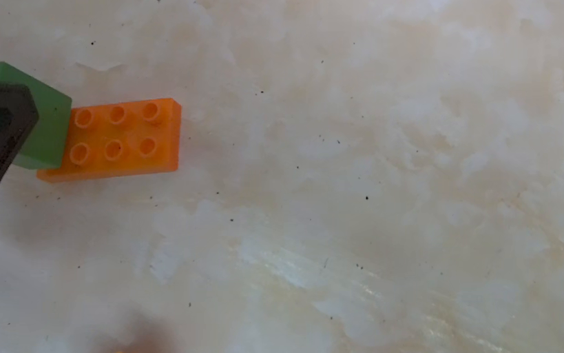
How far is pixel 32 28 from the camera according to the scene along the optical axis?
0.272 metres

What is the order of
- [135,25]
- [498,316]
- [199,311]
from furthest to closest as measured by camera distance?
[135,25]
[199,311]
[498,316]

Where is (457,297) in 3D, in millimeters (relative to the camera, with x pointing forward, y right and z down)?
(189, 74, 47)

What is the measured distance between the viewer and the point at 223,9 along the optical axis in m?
0.248

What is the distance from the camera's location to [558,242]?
18.4 centimetres

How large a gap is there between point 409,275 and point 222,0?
0.164m

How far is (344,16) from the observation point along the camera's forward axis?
23.2 cm

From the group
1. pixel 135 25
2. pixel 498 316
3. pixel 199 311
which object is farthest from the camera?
pixel 135 25

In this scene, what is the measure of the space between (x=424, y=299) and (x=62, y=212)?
0.172 m

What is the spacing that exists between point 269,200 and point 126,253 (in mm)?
69

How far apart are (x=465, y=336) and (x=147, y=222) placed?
14.8cm

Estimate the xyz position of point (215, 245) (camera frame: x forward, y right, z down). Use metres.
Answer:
(0.219, -0.028, 0.027)

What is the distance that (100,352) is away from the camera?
220 millimetres

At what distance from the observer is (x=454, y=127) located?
0.205m

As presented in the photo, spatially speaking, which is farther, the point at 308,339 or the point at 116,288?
the point at 116,288

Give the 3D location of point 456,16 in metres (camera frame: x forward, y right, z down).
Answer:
(0.218, 0.089, -0.076)

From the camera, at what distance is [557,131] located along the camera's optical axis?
19.4cm

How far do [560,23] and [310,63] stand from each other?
0.411 feet

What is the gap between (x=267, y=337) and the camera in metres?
0.204

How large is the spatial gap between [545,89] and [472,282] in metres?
0.091

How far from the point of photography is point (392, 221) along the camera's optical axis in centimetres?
20.2

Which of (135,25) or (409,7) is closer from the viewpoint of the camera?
(409,7)

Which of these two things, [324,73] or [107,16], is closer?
[324,73]
